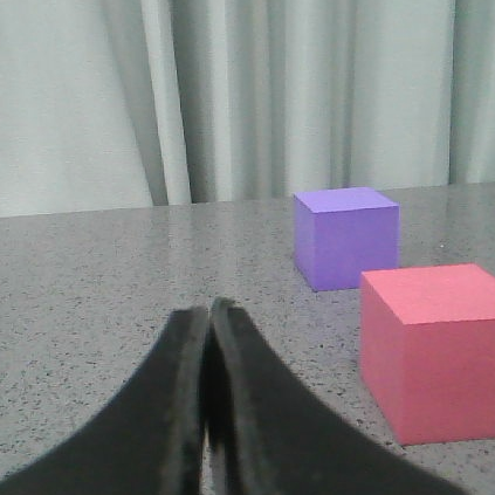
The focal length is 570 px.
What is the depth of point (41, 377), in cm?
32.7
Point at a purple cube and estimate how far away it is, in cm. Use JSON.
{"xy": [348, 226], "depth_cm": 40.3}
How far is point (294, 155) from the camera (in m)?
0.68
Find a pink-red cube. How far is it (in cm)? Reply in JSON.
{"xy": [452, 343], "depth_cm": 24.2}
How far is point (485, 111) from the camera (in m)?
0.67
